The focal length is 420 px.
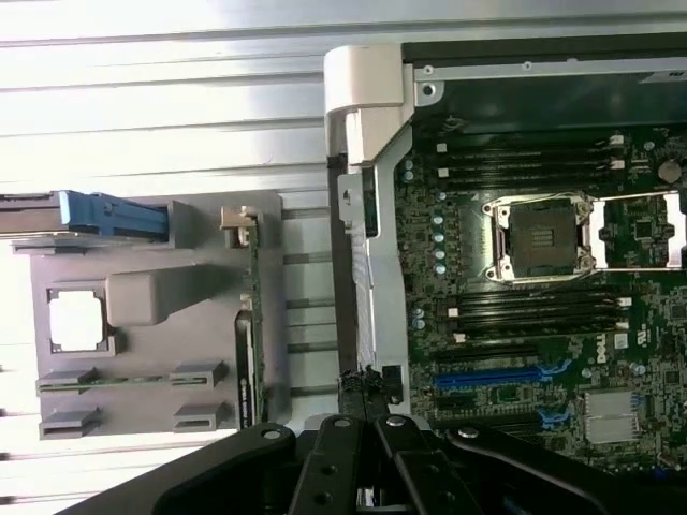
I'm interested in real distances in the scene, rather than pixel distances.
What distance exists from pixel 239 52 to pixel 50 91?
0.556 ft

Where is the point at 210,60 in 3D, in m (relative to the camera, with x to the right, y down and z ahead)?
(-0.115, -0.177, 0.367)

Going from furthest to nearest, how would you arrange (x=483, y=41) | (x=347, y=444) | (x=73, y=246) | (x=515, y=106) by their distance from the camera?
(x=73, y=246)
(x=515, y=106)
(x=483, y=41)
(x=347, y=444)

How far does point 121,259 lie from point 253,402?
0.176 metres

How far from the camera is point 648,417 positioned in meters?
0.371

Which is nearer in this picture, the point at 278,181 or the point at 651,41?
the point at 651,41

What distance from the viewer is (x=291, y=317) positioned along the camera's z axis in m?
0.377

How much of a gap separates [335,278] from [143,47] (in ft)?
0.862

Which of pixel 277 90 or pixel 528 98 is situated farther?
pixel 277 90

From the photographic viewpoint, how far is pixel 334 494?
0.076m

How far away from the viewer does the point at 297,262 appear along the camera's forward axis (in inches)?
14.76

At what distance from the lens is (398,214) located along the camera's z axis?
35.6 cm

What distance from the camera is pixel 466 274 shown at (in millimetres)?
356

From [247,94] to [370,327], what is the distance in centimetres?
25.4

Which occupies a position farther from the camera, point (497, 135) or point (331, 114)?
point (497, 135)

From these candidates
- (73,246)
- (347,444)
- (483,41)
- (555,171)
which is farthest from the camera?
(555,171)

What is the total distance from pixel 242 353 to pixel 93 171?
0.722 feet

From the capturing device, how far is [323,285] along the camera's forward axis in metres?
0.376

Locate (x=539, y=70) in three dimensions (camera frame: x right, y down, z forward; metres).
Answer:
(0.099, -0.096, 0.210)

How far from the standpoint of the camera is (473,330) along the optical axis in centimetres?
36.0

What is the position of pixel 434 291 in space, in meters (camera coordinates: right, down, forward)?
(0.078, 0.025, 0.360)

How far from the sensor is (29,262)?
366mm

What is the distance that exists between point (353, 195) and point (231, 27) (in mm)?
247
